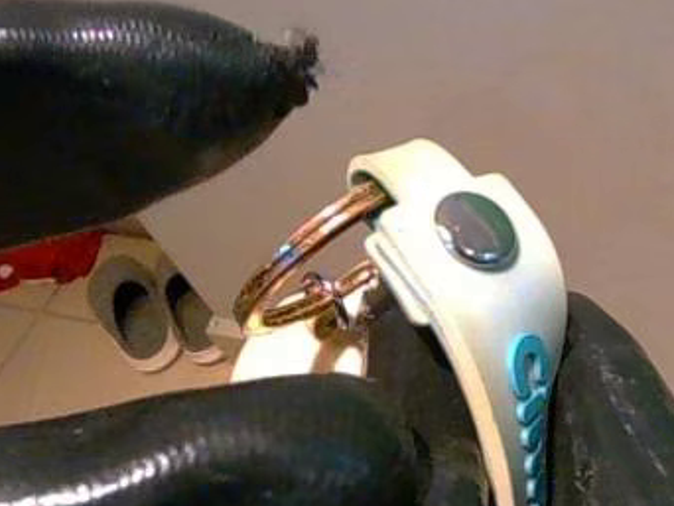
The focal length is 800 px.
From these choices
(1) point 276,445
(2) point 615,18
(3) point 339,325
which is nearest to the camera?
(1) point 276,445

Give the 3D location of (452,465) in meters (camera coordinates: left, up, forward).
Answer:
(-0.010, -0.018, 0.065)

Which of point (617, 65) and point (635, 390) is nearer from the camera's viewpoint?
point (635, 390)

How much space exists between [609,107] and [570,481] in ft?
1.628

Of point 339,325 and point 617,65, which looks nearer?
point 339,325

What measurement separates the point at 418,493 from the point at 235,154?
5.1cm

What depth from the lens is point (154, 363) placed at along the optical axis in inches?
46.10

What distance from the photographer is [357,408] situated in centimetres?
6.4

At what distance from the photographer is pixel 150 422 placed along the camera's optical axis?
0.063 metres

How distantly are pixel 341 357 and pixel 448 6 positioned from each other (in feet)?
1.522

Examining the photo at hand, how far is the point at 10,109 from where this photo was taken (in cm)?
9.4

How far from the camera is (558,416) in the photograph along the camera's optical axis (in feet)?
0.237

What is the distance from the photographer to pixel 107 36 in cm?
9.2

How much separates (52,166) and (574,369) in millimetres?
67

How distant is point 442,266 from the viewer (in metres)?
0.072

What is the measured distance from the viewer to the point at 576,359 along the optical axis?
0.075 meters

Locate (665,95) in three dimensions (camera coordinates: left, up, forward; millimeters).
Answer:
(-212, 102, 489)

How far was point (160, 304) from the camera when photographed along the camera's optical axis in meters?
1.193

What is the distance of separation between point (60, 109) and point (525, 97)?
48.7cm

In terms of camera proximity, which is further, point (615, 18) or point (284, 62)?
point (615, 18)

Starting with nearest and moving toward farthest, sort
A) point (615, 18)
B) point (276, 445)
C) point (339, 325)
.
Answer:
1. point (276, 445)
2. point (339, 325)
3. point (615, 18)

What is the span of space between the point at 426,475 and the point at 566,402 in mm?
17

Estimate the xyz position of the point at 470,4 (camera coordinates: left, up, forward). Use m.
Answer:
(-0.086, 0.161, 0.505)
